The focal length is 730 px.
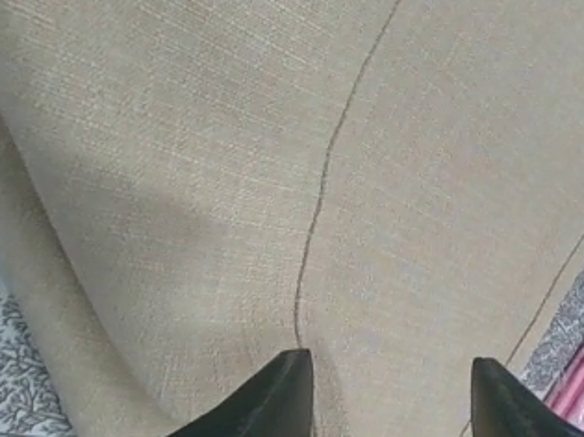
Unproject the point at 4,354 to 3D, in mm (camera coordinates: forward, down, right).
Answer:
(183, 33, -68)

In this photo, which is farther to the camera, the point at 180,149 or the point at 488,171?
the point at 488,171

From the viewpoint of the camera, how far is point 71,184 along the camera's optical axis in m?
0.162

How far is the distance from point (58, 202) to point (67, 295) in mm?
25

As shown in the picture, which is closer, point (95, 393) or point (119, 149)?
point (119, 149)

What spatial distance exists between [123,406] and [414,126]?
0.117 meters

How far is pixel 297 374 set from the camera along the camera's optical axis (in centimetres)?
12.7

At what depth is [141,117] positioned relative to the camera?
0.168m

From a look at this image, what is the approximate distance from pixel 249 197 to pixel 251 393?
9.2 centimetres

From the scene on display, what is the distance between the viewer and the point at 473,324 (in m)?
0.285

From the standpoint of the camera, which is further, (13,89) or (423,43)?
(423,43)

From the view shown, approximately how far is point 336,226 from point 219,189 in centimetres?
4.4

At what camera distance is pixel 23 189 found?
159mm

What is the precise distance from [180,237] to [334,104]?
0.185 ft

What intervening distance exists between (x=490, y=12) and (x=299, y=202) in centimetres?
8.4

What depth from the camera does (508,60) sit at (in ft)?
0.772

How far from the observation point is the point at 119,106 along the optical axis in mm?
163

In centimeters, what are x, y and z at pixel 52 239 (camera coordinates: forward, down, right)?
(16.9, 0.5, -5.2)

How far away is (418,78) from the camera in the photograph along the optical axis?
21.8cm

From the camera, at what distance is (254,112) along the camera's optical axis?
193 millimetres

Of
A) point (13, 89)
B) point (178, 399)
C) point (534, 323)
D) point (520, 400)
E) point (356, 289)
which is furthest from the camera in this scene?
point (534, 323)

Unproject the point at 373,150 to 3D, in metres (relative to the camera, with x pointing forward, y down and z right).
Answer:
(0.220, -0.020, 0.025)

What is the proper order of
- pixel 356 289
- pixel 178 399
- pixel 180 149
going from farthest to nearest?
pixel 356 289
pixel 178 399
pixel 180 149
